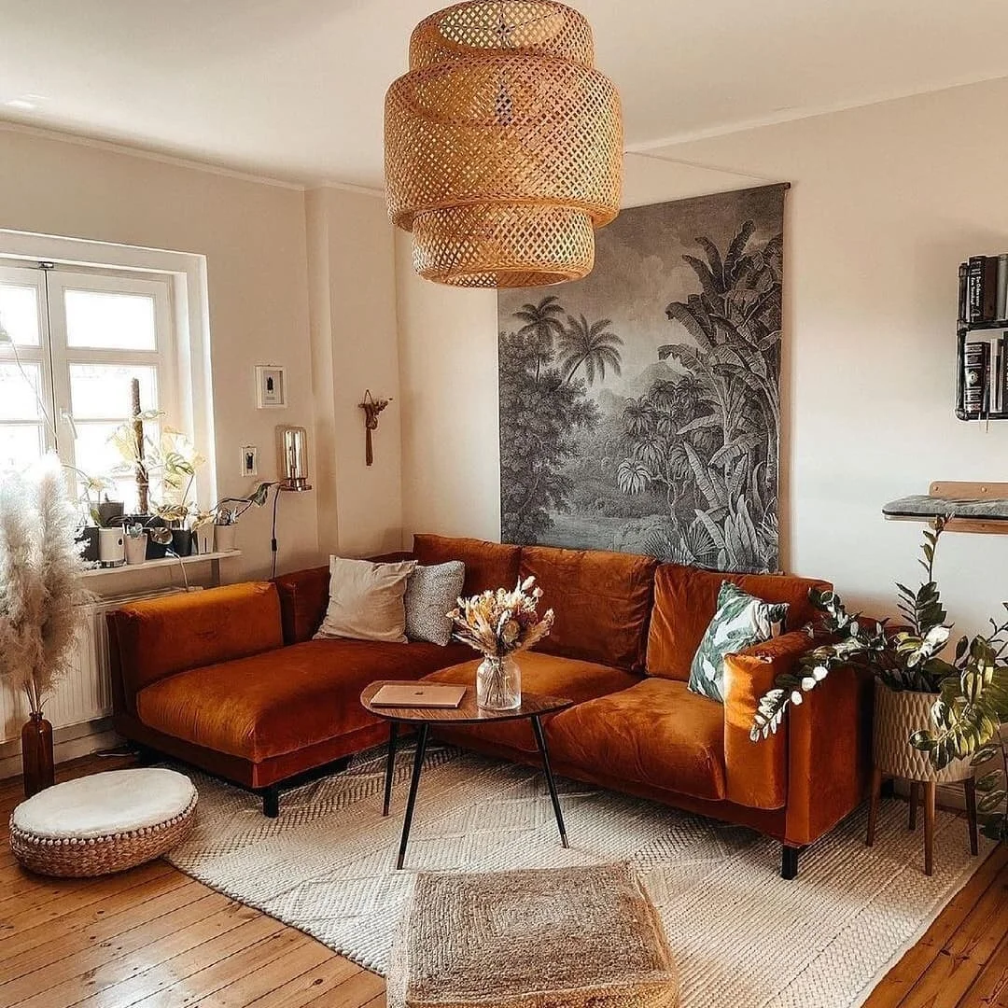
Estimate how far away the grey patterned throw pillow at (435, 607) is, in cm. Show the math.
Endpoints: (454, 560), (436, 645)
Actual size ≈ 39.4 cm
Size in the image = √((454 − 436)² + (645 − 560)²) = 87 px
Focal length ≈ 960 px
Depth = focal length × actual size ÷ size in the image = 960 × 39.4 ÷ 87 = 434.8 cm
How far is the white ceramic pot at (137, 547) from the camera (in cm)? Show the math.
Endpoints: (136, 533), (135, 564)
Actual size ≈ 13.2 cm
Size in the image = √((136 − 135)² + (564 − 533)²) = 31 px
Depth = focal length × actual size ÷ size in the image = 960 × 13.2 ÷ 31 = 408.8 cm
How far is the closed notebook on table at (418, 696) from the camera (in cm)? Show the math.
Endpoints: (373, 695), (463, 697)
Actual size ≈ 30.1 cm
Size in the image = √((463 − 373)² + (697 − 695)²) = 90 px
Depth = focal length × actual size ÷ size in the image = 960 × 30.1 ÷ 90 = 321.1 cm
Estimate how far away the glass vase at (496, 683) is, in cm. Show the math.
Endpoints: (498, 658), (498, 711)
Actual size ≈ 17.5 cm
Size in the image = 711 − 658 = 53 px
Depth = focal length × actual size ÷ size in the image = 960 × 17.5 ÷ 53 = 317.0 cm
